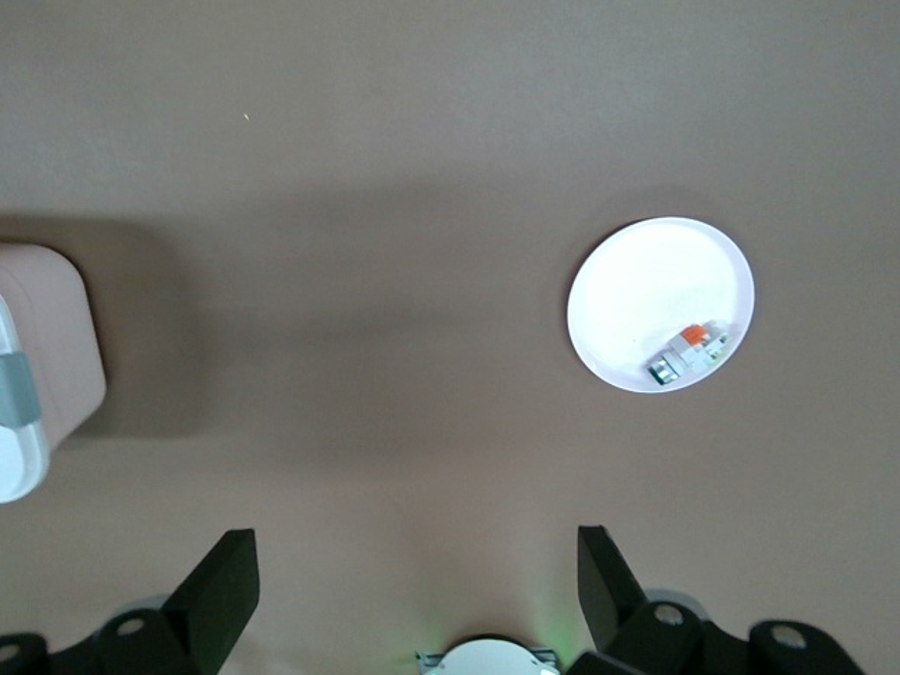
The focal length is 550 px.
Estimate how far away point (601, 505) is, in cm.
65.4
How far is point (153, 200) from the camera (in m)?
0.54
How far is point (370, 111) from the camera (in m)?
0.51
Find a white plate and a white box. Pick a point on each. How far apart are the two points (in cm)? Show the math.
White plate: at (667, 274), depth ≈ 54.9 cm
White box: at (51, 369), depth ≈ 50.3 cm
Gap in the image plane ≈ 59.9 cm
Depth gap = 54.9 - 50.3 = 4.6 cm
Distance = sqrt(gap in the image plane^2 + depth gap^2) = sqrt(59.9^2 + 4.6^2) = 60.1 cm
